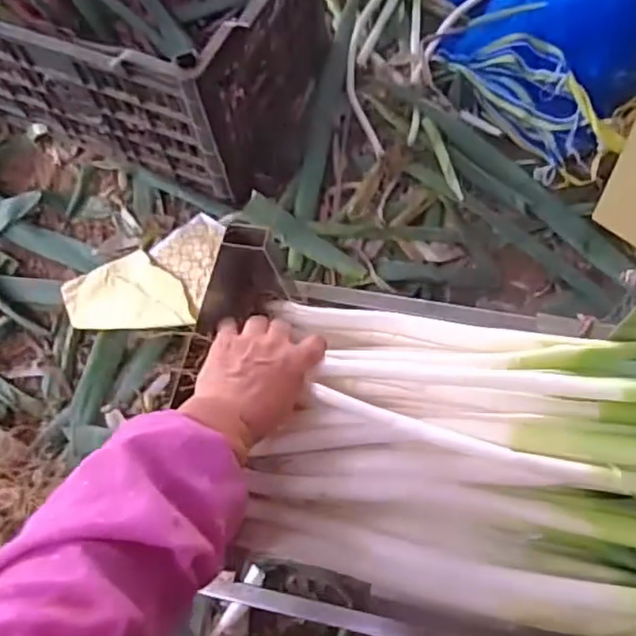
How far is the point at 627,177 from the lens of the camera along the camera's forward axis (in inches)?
33.80

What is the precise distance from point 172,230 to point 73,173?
0.204m

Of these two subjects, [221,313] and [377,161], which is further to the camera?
[377,161]

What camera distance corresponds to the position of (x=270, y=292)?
2.080ft

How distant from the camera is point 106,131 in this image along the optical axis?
92.1 cm

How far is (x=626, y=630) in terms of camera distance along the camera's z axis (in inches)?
17.24

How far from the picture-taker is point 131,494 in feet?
1.164

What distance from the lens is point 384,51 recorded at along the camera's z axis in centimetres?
101.2

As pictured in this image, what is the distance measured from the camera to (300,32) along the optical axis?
934mm

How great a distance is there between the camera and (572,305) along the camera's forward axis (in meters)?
0.866

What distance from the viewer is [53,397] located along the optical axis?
0.860 metres

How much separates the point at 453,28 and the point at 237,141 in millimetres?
401

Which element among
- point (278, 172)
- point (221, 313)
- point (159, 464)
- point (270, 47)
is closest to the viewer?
point (159, 464)

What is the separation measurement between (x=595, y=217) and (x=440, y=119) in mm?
268

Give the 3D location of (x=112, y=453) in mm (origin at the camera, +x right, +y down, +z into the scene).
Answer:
(-119, 81, 379)

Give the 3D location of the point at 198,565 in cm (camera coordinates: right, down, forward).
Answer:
(-6.7, 14.2, 36.2)

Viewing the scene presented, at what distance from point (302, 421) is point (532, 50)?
67.9 centimetres

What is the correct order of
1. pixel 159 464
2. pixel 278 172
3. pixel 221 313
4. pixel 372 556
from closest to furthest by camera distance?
pixel 159 464 → pixel 372 556 → pixel 221 313 → pixel 278 172

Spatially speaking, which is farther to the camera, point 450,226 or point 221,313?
point 450,226

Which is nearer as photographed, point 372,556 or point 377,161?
point 372,556

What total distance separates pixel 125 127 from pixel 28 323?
0.301 m

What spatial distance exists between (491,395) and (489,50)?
0.639 meters

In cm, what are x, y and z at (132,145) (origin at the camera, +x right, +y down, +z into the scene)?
(-26.1, -24.4, 93.4)
